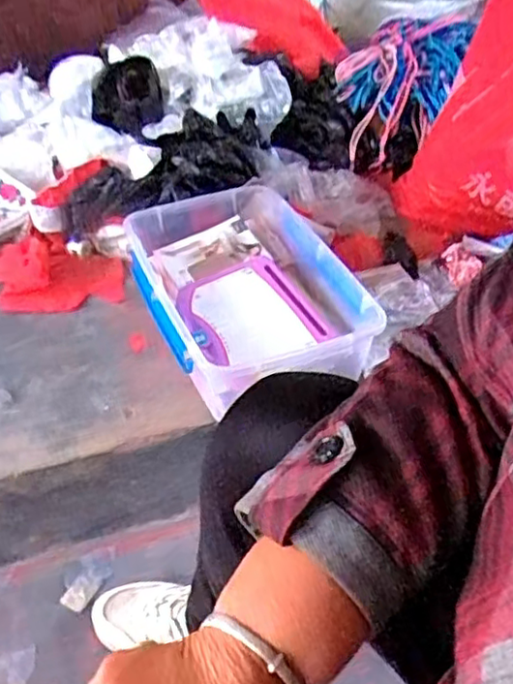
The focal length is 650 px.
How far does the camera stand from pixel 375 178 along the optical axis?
120.7 centimetres

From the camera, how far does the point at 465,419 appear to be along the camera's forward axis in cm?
34.5

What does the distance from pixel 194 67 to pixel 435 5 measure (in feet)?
2.19

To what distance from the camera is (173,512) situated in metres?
0.89

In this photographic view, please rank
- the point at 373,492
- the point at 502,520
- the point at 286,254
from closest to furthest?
the point at 502,520
the point at 373,492
the point at 286,254

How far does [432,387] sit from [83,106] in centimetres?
114.2

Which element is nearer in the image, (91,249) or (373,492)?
(373,492)

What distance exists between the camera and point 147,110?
4.502ft

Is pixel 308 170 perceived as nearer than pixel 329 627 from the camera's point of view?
No

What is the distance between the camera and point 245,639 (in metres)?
0.29

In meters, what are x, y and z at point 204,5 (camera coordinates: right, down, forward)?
(-0.103, -0.670, 1.337)

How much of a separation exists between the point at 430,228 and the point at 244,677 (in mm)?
882

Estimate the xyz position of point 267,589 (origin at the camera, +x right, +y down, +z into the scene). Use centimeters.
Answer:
(0.5, 11.7, 30.1)

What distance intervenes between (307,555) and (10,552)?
0.65m

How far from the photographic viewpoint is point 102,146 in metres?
1.24

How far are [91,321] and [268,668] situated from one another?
76.1cm

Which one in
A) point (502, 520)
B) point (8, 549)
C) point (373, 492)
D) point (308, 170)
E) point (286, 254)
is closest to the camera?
point (502, 520)

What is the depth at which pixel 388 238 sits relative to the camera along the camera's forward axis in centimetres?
99.0

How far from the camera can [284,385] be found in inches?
18.60

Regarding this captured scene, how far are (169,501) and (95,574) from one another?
136 mm

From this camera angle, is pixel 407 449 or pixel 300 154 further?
pixel 300 154

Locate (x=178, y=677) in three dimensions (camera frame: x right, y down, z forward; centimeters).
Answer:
(-3.3, 14.4, 27.1)

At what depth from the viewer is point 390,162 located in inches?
47.99
